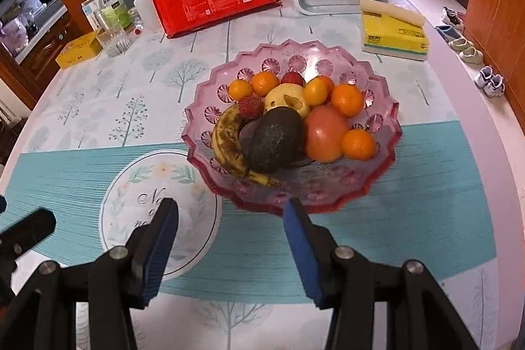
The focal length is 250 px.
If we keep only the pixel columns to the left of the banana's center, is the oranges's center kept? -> no
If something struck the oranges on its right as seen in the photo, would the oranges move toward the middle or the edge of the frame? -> the middle
